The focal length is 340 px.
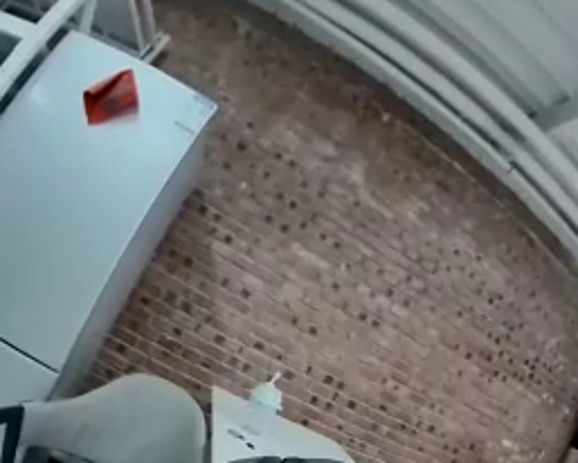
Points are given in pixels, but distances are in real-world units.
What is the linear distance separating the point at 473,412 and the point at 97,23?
2.81m

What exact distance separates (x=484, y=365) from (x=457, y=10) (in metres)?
1.97

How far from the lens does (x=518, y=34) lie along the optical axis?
1.52 meters

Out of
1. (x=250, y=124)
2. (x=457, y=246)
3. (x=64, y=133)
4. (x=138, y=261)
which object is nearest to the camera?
(x=64, y=133)

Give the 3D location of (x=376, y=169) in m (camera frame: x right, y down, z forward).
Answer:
(0.450, -0.325, 1.759)

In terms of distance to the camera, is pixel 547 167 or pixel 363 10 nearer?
pixel 363 10

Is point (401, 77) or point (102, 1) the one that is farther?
point (401, 77)

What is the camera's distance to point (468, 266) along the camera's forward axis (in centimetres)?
182.6

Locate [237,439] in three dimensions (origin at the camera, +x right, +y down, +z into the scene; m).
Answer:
(-0.135, 0.542, 0.781)

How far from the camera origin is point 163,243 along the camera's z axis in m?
1.42

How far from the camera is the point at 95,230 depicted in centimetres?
79.9

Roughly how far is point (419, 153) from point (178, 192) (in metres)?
1.33

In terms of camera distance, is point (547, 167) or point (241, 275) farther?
point (547, 167)

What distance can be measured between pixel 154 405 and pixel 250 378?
2.343 feet

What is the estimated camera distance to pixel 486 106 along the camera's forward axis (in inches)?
65.66

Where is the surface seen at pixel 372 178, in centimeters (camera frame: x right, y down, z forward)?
(42.3, -27.6, 174.3)

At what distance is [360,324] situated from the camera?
1.59m

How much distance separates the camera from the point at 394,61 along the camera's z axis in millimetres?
1671

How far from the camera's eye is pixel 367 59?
5.920ft

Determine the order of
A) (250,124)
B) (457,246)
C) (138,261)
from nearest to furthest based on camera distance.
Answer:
(138,261) → (250,124) → (457,246)

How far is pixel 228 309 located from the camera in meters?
1.44

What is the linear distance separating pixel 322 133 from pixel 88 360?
4.752ft

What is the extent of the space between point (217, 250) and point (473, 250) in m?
1.43
